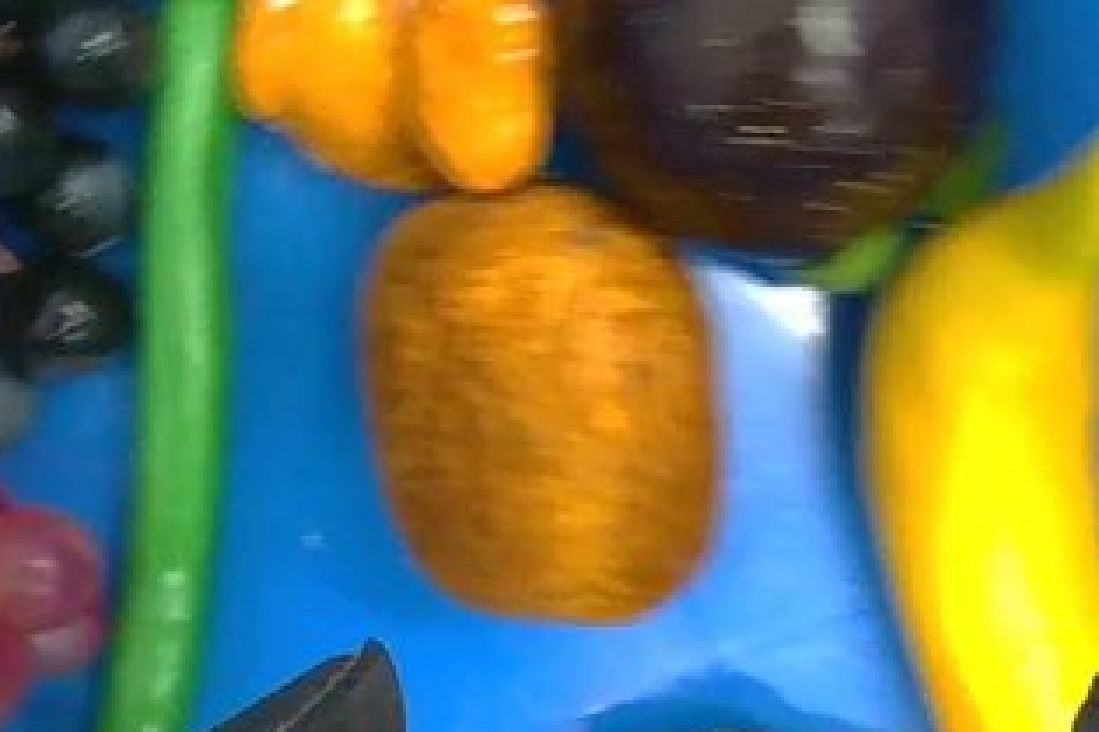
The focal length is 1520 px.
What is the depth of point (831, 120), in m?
0.19
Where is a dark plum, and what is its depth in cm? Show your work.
Position in the image: (775, 8)
Opposite edges: (558, 22), (999, 22)
Size in the image = 999 - 558 = 441 px
Real size ≈ 5.7 cm
Depth = focal length * real size / size in the image = 1520 * 5.7 / 441 = 19.6 cm
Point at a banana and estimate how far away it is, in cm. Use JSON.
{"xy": [1006, 537], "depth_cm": 22.4}
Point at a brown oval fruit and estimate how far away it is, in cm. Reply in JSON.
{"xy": [537, 401], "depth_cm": 20.6}
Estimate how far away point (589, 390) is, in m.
0.21
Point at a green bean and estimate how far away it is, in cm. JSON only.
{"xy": [173, 358], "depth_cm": 22.5}
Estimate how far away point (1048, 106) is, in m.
0.21
